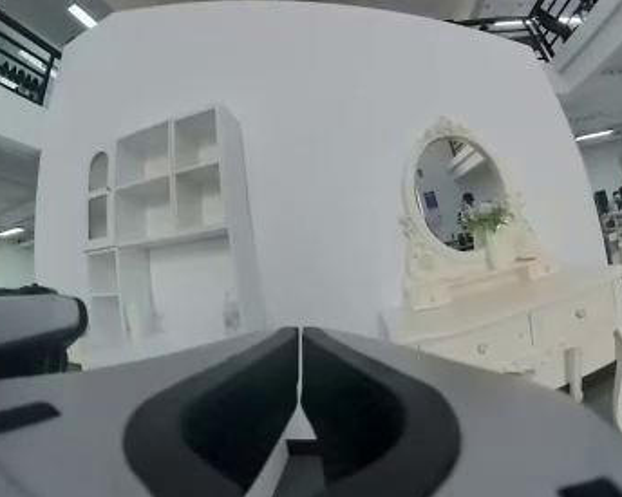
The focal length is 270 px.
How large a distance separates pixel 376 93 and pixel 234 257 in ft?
3.698

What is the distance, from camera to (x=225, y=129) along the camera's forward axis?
1213 mm

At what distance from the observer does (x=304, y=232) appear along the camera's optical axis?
1374mm

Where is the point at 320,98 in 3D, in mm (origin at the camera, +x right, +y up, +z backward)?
(61, 819, -1353)

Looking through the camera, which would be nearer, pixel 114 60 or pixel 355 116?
pixel 355 116

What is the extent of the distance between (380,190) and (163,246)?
1257 millimetres

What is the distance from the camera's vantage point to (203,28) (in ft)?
4.872

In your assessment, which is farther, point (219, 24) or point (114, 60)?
point (114, 60)

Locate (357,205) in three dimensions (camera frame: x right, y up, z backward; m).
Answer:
(0.230, 0.210, -1.333)

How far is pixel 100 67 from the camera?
1.652 m

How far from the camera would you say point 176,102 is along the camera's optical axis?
1.502 meters

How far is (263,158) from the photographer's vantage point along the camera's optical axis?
1.406 metres

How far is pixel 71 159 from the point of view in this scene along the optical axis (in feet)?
5.467

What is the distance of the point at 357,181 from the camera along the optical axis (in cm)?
133.1

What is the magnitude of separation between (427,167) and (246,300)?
107.7 centimetres

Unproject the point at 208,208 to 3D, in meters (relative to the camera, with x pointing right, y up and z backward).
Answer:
(-0.565, 0.208, -1.444)

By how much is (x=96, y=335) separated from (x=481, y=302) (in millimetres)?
1928

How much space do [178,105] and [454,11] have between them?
5898 mm

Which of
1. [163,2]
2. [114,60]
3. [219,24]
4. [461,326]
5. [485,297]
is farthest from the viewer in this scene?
[163,2]

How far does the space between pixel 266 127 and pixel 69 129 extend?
1.849 metres

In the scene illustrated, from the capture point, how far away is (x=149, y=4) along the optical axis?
3.258 meters

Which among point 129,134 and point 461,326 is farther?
point 129,134

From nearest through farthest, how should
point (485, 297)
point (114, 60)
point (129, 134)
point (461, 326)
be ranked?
point (461, 326), point (485, 297), point (129, 134), point (114, 60)
